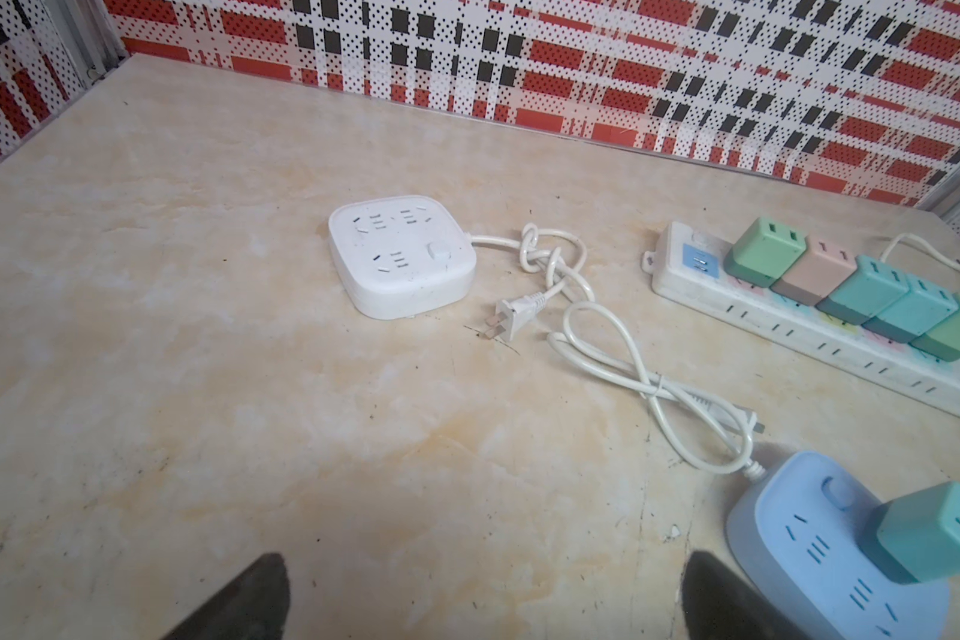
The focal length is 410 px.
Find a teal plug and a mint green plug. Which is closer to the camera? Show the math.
Teal plug: at (933, 535), depth ≈ 20.0 cm
Mint green plug: at (769, 248), depth ≈ 33.5 cm
Compare the depths: 20.0 < 33.5
Closer: teal plug
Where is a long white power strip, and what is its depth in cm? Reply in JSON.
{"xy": [957, 388], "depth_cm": 34.0}
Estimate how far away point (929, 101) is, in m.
0.568
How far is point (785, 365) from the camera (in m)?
0.355
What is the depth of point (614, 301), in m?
0.361
